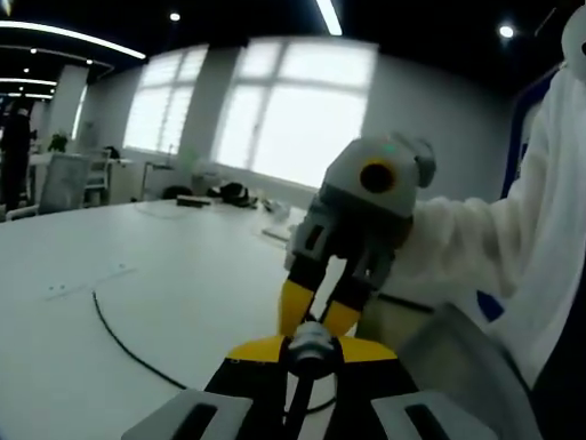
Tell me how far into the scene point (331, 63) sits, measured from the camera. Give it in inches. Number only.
86.9
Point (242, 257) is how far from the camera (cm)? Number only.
82.5
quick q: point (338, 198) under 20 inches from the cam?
Yep.
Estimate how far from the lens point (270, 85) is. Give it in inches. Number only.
96.2
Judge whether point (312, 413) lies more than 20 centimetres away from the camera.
Yep.
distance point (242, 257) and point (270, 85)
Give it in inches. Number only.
91.4
